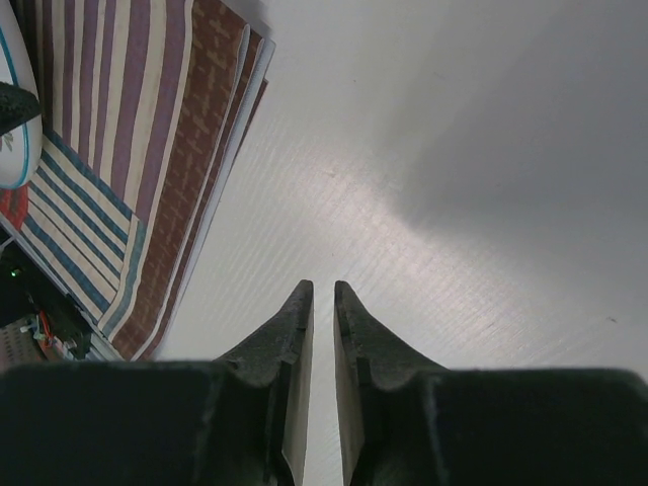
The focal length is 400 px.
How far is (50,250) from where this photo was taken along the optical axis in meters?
0.36

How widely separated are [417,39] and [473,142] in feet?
0.13

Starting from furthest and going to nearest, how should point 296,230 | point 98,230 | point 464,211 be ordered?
point 98,230 → point 296,230 → point 464,211

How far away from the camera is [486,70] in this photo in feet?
0.41

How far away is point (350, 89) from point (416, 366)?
0.374ft

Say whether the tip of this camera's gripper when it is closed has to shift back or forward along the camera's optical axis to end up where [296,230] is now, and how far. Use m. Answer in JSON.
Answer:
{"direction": "forward", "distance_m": 0.047}

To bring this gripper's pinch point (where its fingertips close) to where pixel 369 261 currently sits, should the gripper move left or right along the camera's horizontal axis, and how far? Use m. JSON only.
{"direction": "right", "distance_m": 0.021}

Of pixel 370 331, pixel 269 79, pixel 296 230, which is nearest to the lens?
pixel 370 331

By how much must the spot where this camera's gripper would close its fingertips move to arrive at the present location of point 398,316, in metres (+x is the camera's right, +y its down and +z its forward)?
(0.035, 0.017, 0.035)

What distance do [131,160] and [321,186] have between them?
13.9 centimetres

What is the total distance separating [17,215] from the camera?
36.7 cm

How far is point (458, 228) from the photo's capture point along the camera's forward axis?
0.498ft

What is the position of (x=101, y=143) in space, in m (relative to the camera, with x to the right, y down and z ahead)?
(-0.146, -0.064, 0.253)

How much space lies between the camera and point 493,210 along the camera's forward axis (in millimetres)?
142

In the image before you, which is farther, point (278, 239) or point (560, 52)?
point (278, 239)

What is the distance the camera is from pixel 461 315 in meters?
0.17

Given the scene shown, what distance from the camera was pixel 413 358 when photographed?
78 mm

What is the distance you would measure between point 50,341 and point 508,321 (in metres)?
0.50

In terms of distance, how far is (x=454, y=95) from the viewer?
0.13 meters

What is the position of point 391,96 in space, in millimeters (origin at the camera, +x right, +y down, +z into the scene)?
(24, -54, 145)

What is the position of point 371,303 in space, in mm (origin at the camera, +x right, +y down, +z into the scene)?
(21, 29, 190)

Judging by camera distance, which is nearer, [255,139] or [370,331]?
[370,331]

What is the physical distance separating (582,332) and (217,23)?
18.8 centimetres

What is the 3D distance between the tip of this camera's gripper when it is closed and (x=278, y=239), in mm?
63

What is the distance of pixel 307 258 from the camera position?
200 mm

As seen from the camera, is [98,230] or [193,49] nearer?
[193,49]

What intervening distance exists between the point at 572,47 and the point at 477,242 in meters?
0.07
